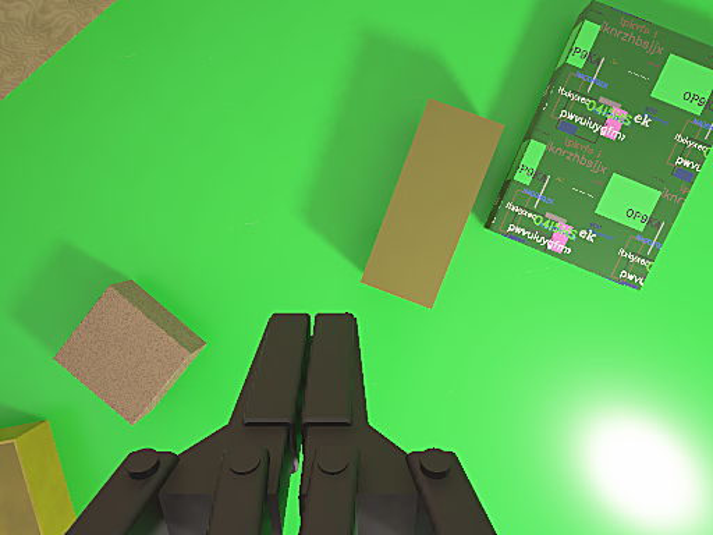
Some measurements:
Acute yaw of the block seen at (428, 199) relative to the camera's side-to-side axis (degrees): 70
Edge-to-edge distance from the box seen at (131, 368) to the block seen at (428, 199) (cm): 14.9
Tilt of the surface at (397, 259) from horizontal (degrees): 0
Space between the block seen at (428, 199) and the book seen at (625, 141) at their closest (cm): 2.0
